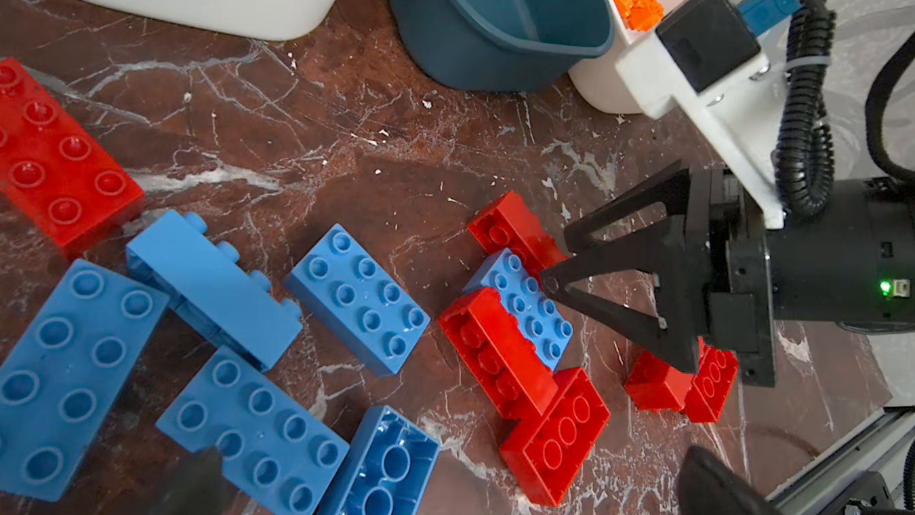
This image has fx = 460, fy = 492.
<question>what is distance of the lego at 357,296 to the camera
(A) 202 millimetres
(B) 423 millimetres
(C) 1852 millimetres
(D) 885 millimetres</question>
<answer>(A)</answer>
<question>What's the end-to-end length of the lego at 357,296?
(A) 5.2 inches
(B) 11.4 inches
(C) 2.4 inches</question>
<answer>(C)</answer>
